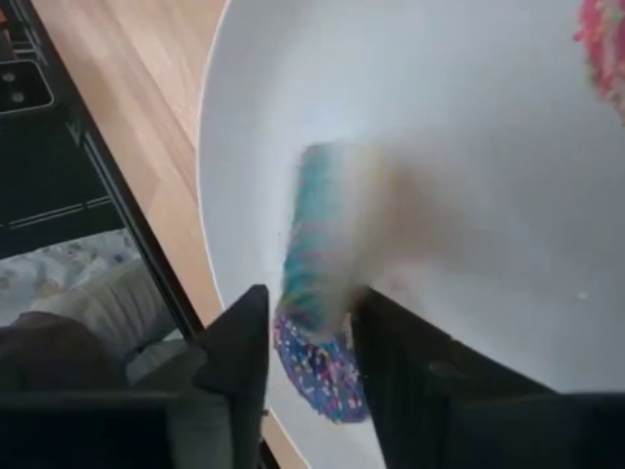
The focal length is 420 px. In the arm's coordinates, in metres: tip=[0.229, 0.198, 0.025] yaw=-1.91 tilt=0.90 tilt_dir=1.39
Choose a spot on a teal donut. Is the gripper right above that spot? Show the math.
Teal donut: pixel (317, 248)
Going straight down, the gripper lands at: (377, 272)
Error right in the picture ≈ 0.005 m (as if seen from straight overhead; perspective puts the point's pixel left of the landing spot)
Error up in the picture ≈ 0.022 m
Picture right, in the arm's axes = (cos(yaw), sin(yaw)) = (cos(-1.91), sin(-1.91)) = (-0.333, -0.943)
Picture up, in the arm's axes = (-sin(yaw), cos(yaw)) = (0.943, -0.333)
Move = error right × picture right + error up × picture up = 0.005 × (-0.333, -0.943) + 0.022 × (0.943, -0.333) = (0.019, -0.012) m
New position = tip + move = (0.229, 0.198) + (0.019, -0.012) = (0.248, 0.186) m
Distance to move = √(0.019² + (-0.012)²) = 0.022 m
Lined up (within 0.02 m)? 0.022 ≥ 0.02, so no
